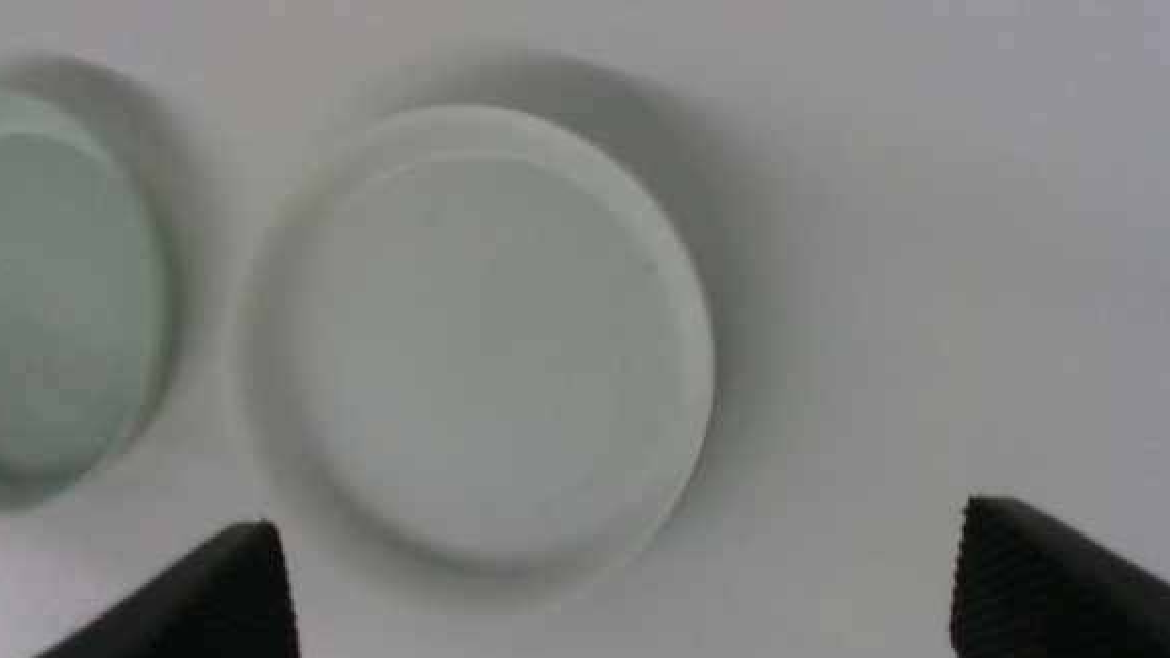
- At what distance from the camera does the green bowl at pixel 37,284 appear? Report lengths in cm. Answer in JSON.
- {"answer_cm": 40.3}
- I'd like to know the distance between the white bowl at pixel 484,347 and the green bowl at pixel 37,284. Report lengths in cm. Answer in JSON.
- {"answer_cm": 21.5}
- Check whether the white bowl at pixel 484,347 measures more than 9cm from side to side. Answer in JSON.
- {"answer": true}
